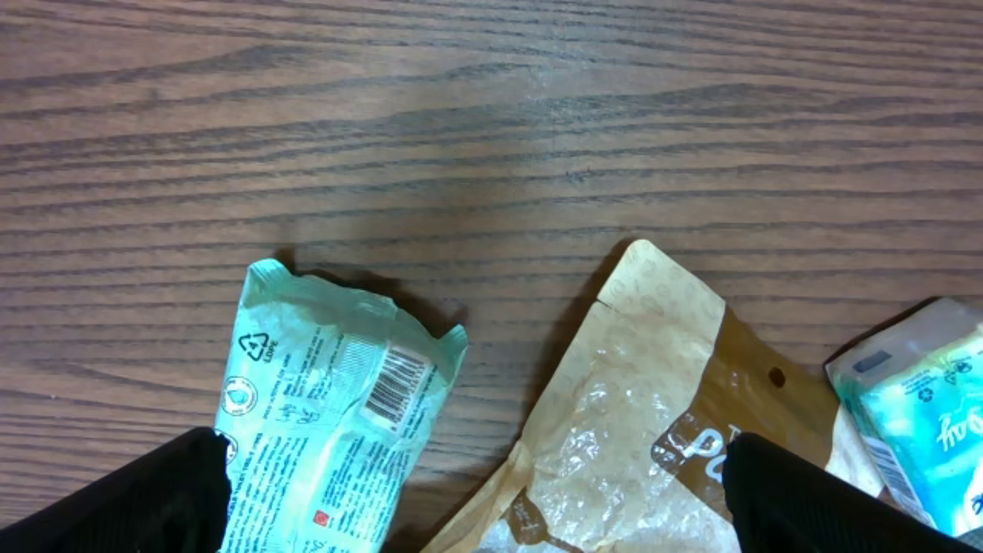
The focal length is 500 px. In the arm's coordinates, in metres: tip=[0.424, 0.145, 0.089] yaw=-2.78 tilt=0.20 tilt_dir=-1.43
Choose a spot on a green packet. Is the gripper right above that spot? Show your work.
Green packet: at (340, 370)
Where the gripper would land: (476, 310)
Offset right in the image ≈ -0.046 m
Offset up in the image ≈ -0.015 m
Image right, in the arm's axes = (cos(yaw), sin(yaw)) = (cos(-2.78), sin(-2.78)) = (-0.935, -0.354)
Image up, in the arm's axes = (-sin(yaw), cos(yaw)) = (0.354, -0.935)
Move = offset right × image right + offset up × image up = -0.046 × (-0.935, -0.354) + (-0.015) × (0.354, -0.935) = (0.038, 0.030) m
New position = tip + move = (0.424, 0.145) + (0.038, 0.030) = (0.462, 0.175) m
Distance to move = √(0.038² + 0.030²) = 0.048 m
Lined up (within 0.02 m)? 0.048 ≥ 0.02, so no
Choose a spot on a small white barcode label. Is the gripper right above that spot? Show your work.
Small white barcode label: at (404, 363)
Where the gripper would land: (476, 310)
Offset right in the image ≈ -0.025 m
Offset up in the image ≈ -0.012 m
Image right, in the arm's axes = (cos(yaw), sin(yaw)) = (cos(-2.78), sin(-2.78)) = (-0.935, -0.354)
Image up, in the arm's axes = (-sin(yaw), cos(yaw)) = (0.354, -0.935)
Move = offset right × image right + offset up × image up = -0.025 × (-0.935, -0.354) + (-0.012) × (0.354, -0.935) = (0.019, 0.020) m
New position = tip + move = (0.424, 0.145) + (0.019, 0.020) = (0.443, 0.165) m
Distance to move = √(0.019² + 0.020²) = 0.028 m
Lined up (within 0.02 m)? 0.028 ≥ 0.02, so no
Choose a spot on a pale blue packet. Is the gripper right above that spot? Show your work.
Pale blue packet: at (906, 377)
Where the gripper would land: (476, 310)
Offset right in the image ≈ 0.145 m
Offset up in the image ≈ -0.015 m
Image right, in the arm's axes = (cos(yaw), sin(yaw)) = (cos(-2.78), sin(-2.78)) = (-0.935, -0.354)
Image up, in the arm's axes = (-sin(yaw), cos(yaw)) = (0.354, -0.935)
Move = offset right × image right + offset up × image up = 0.145 × (-0.935, -0.354) + (-0.015) × (0.354, -0.935) = (-0.141, -0.037) m
New position = tip + move = (0.424, 0.145) + (-0.141, -0.037) = (0.283, 0.108) m
Distance to move = √((-0.141)² + (-0.037)²) = 0.146 m
Lined up (within 0.02 m)? 0.146 ≥ 0.02, so no
